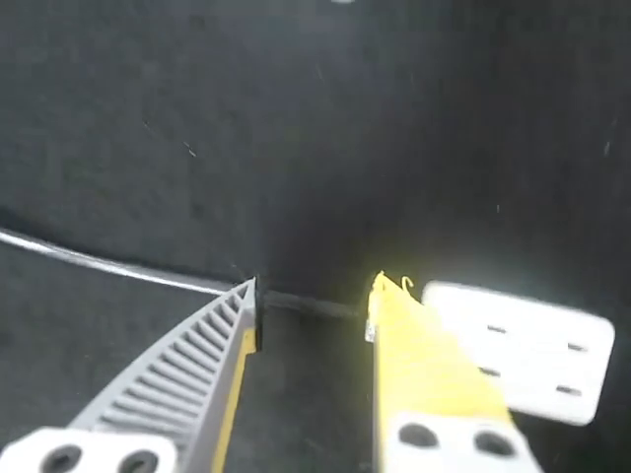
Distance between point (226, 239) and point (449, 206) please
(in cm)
7
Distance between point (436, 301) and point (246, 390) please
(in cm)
6
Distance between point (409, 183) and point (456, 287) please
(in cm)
3
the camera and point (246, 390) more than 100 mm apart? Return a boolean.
true
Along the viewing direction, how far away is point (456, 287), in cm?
14
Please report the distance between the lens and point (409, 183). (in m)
0.14
